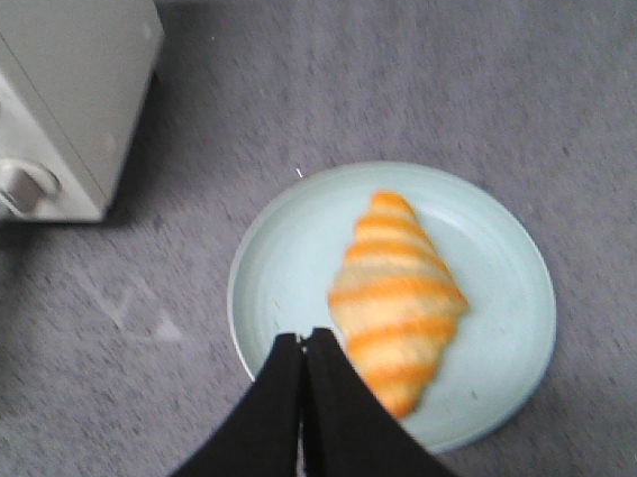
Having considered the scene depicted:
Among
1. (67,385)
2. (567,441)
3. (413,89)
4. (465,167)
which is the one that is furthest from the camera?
(413,89)

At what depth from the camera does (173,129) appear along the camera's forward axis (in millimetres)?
459

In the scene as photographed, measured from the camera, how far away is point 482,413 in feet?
1.052

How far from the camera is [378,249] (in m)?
0.339

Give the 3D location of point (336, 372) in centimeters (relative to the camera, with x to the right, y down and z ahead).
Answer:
(0.3, 2.3, 9.4)

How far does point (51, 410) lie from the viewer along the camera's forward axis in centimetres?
34.2

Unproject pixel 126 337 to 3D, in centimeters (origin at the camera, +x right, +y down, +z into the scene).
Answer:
(-12.7, 6.5, 36.5)

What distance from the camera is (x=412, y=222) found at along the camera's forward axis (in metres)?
0.364

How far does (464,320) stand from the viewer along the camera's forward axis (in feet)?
1.165

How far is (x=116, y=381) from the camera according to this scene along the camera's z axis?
0.350 m

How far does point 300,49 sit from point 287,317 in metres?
0.264

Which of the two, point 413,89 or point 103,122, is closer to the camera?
point 103,122

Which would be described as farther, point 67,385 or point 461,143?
point 461,143

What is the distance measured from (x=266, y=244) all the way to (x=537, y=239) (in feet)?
0.614

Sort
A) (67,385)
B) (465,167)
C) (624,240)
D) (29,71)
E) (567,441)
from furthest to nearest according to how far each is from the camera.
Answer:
1. (465,167)
2. (624,240)
3. (67,385)
4. (567,441)
5. (29,71)

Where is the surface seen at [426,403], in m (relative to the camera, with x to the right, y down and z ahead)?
(0.064, 0.098, 0.331)

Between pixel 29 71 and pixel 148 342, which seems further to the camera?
pixel 148 342

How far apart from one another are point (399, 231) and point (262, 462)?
11.28 inches

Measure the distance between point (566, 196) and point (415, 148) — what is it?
0.377 feet

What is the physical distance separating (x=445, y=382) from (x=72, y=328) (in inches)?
9.64

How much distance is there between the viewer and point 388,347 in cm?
31.4

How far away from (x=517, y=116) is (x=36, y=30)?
0.345 m

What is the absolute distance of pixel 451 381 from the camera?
33.6 centimetres
